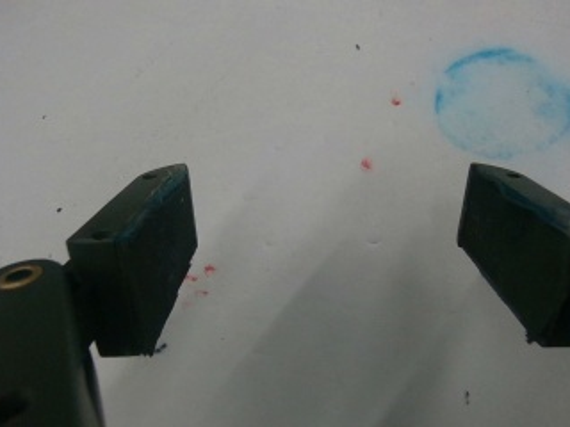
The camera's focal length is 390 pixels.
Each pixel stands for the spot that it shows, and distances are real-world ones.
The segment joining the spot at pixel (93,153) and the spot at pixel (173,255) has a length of 11.4 cm.
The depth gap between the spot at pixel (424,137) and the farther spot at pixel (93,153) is 4.8 cm.
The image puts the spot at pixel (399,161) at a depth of 13.6 cm.
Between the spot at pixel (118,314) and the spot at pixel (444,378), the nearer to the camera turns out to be the spot at pixel (118,314).
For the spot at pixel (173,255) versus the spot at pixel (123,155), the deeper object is the spot at pixel (123,155).
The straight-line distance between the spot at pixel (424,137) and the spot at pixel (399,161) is 1.3 cm.
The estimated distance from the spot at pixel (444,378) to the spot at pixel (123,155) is 15.6 cm.
